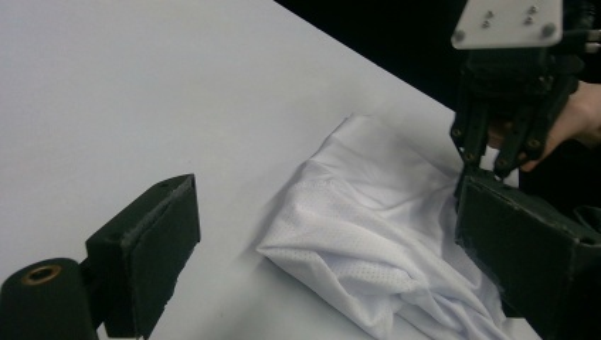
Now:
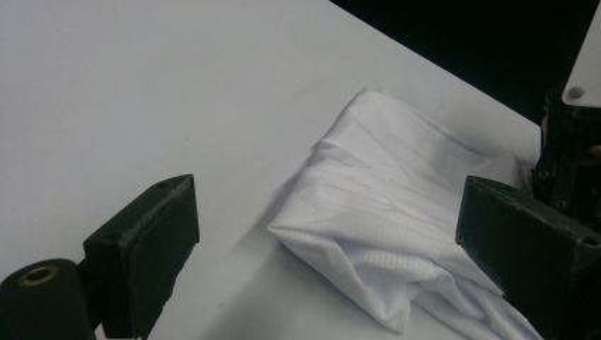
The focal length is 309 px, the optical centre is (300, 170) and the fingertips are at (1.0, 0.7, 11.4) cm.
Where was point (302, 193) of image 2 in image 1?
[290, 209]
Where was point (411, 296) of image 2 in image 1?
[395, 309]
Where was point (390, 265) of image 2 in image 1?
[372, 278]
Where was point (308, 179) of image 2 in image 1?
[295, 195]
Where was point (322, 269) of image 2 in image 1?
[308, 282]
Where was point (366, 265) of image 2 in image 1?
[350, 279]
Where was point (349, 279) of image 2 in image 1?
[333, 290]
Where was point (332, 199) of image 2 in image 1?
[317, 214]
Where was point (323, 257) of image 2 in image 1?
[308, 271]
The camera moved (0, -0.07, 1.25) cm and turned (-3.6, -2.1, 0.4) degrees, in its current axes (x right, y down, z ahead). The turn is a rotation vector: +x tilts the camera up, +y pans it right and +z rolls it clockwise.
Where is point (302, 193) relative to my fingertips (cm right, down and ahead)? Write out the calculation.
Match in image 1: (290, 209)
Lens distortion: small
With the camera's turn undone = (290, 209) rotated by (3.6, 2.1, -0.4) degrees = (302, 189)
Shift in y = 189 - 193 = -4 px, too small to triangulate
Depth: about 16.3 cm
Right of the camera = (x - centre x) * depth / focal length = (302 - 300) * 16.3 / 309 = 0.1 cm
Down from the camera = (y - centre y) * depth / focal length = (193 - 170) * 16.3 / 309 = 1.2 cm
Offset = (right, down, depth) - fingertips = (0.1, 1.2, 16.3) - (1.0, 0.7, 11.4) = (-0.9, 0.5, 4.9) cm
Between the fingers? no
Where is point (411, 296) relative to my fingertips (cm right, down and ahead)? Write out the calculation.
Match in image 1: (395, 309)
Lens distortion: small
With the camera's turn undone = (395, 309) rotated by (3.6, 2.1, -0.4) degrees = (406, 287)
Shift in y = 287 - 296 = -9 px, too small to triangulate
Depth: about 16.2 cm
Right of the camera = (x - centre x) * depth / focal length = (411 - 300) * 16.2 / 309 = 5.8 cm
Down from the camera = (y - centre y) * depth / focal length = (296 - 170) * 16.2 / 309 = 6.6 cm
Offset = (right, down, depth) - fingertips = (5.8, 6.6, 16.2) - (1.0, 0.7, 11.4) = (4.8, 5.9, 4.8) cm
Between the fingers? no
